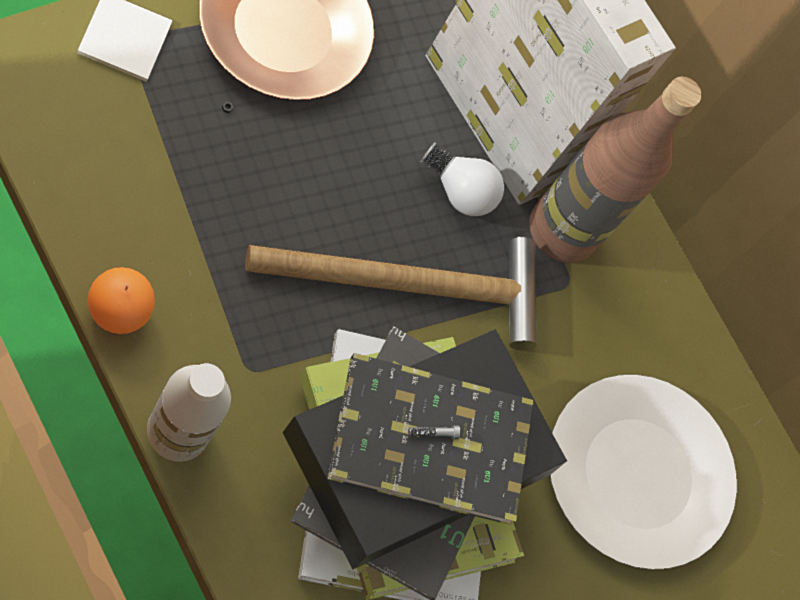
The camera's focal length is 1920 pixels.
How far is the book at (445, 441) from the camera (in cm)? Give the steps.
Actual size ≈ 17.1 cm
Edge pixels: (340, 415), (523, 461)
Apparent size = √((523 - 340)² + (461 - 415)²) = 189 px
Depth = focal length · actual size / apparent size = 1920 · 17.1 / 189 = 173.7 cm
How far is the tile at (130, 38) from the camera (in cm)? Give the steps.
Actual size ≈ 7.1 cm
Edge pixels: (90, 22), (158, 50)
Apparent size = √((158 - 90)² + (50 - 22)²) = 74 px
Depth = focal length · actual size / apparent size = 1920 · 7.1 / 74 = 184.2 cm
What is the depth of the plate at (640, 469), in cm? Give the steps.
Actual size ≈ 19.5 cm
Edge pixels: (571, 400), (714, 543)
Apparent size = √((714 - 571)² + (543 - 400)²) = 202 px
Depth = focal length · actual size / apparent size = 1920 · 19.5 / 202 = 185.3 cm
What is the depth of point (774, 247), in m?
2.298
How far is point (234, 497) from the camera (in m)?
1.754
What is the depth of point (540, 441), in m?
1.751
